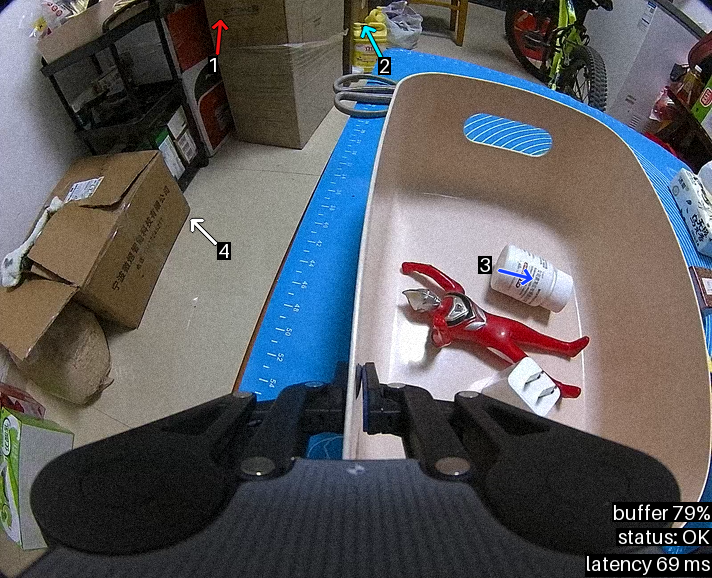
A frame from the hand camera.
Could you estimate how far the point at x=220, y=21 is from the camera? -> 594 mm.
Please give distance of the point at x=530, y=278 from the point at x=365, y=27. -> 1372 mm.
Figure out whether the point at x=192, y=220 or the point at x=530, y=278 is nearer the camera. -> The point at x=530, y=278.
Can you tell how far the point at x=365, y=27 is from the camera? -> 1058 mm.
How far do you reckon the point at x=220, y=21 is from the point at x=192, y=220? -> 575 mm.
